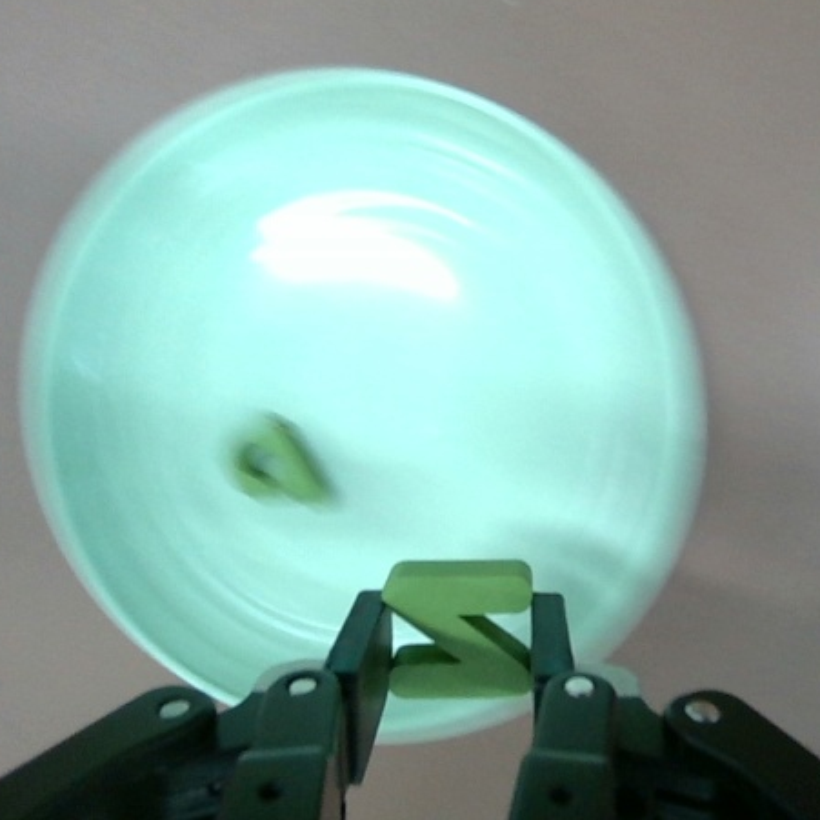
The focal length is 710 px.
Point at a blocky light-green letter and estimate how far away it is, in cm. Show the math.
Position in the image: (457, 626)
Edge pixels: (457, 562), (457, 697)
Size in pixels = 697 − 562 = 135 px
Physical size ≈ 3.0 cm
Distance from the camera = focal length × physical size ÷ size in pixels = 710 × 3.0 ÷ 135 = 15.8 cm
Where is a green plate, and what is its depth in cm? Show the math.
Position in the image: (371, 220)
Edge pixels: (23, 413), (692, 338)
Size in pixels = √((692 − 23)² + (413 − 338)²) = 673 px
Physical size ≈ 21.0 cm
Distance from the camera = focal length × physical size ÷ size in pixels = 710 × 21.0 ÷ 673 = 22.2 cm
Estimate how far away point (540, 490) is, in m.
0.227
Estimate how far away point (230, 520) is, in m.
0.236
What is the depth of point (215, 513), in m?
0.235
